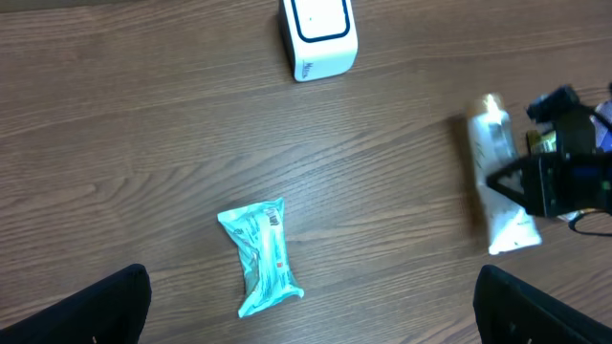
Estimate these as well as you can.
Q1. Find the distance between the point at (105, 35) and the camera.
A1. 42.8 cm

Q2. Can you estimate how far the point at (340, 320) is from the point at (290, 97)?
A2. 31.1 cm

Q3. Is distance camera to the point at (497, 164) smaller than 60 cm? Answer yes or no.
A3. Yes

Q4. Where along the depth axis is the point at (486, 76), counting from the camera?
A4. 50.7 cm

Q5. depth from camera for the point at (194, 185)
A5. 40.5 cm

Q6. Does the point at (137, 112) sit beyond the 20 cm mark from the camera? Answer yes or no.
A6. Yes

